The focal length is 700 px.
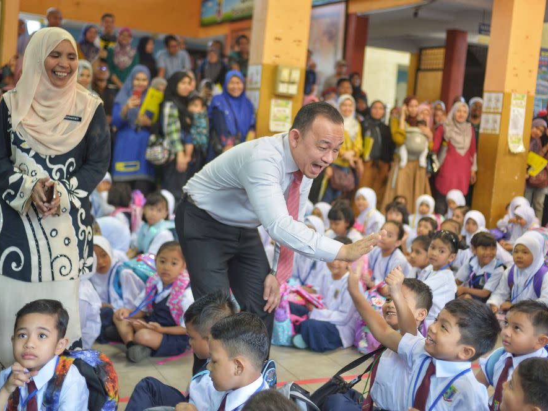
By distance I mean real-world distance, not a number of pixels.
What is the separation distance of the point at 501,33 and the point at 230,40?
6.08 metres

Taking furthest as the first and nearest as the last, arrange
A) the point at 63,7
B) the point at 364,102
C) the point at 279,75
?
the point at 63,7, the point at 364,102, the point at 279,75

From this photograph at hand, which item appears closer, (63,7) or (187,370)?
(187,370)

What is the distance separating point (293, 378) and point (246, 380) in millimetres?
1622

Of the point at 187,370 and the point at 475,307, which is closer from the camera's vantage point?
the point at 475,307

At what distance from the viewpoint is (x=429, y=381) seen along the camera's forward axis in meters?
2.43

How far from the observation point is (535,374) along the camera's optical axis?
197cm

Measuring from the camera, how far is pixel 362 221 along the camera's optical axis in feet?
21.7

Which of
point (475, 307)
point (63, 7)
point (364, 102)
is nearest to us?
point (475, 307)

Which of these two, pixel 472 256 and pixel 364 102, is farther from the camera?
pixel 364 102

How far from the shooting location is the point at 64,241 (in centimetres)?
275

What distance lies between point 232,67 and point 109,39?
4.83 ft

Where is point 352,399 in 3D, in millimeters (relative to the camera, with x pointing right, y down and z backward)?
(286, 707, -2538)

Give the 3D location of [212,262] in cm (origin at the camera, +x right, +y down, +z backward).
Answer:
(-24, 22, -275)

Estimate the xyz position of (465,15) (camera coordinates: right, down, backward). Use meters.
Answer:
(2.96, -2.93, -10.77)

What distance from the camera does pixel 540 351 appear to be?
9.11ft

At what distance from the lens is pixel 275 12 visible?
6.51 m

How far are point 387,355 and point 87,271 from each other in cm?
127

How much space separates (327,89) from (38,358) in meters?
6.92

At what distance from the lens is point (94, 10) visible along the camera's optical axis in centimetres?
1216

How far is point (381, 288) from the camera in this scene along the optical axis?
4.57m

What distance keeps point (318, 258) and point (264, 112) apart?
4494 millimetres

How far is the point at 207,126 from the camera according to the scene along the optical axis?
6.57 metres
